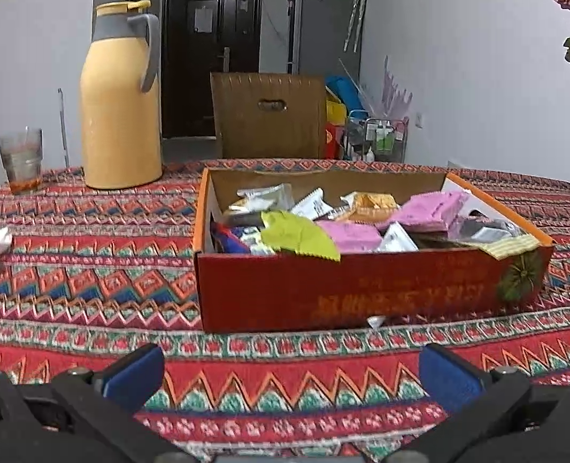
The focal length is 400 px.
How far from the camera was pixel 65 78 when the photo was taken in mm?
2360

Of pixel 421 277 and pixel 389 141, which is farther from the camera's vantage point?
pixel 389 141

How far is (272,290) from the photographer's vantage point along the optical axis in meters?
0.286

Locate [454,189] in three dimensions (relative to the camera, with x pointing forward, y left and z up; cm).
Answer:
(49.7, -22.4, 5.7)

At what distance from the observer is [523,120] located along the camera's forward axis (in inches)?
45.39

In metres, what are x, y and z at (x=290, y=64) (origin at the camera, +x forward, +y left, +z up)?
(3.045, -0.041, 1.355)

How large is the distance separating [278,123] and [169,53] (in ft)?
12.601

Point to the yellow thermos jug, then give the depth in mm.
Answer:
(120, 97), 564 mm

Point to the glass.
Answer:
[20,158]

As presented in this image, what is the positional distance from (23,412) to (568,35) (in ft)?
4.462

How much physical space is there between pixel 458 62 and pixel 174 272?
1.667 metres

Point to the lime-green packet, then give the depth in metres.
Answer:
(299, 239), 0.282 metres

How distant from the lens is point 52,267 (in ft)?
1.235

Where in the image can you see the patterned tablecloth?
(85,265)

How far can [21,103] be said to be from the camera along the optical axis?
2357 millimetres

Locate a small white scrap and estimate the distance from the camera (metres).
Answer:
(376, 321), 0.314 metres

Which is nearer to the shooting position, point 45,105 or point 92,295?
point 92,295

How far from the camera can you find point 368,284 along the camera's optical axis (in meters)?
0.296

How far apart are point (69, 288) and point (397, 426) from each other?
310mm

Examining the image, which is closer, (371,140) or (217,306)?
(217,306)

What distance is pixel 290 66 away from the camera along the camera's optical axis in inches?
120.40

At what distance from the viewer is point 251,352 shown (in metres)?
0.283
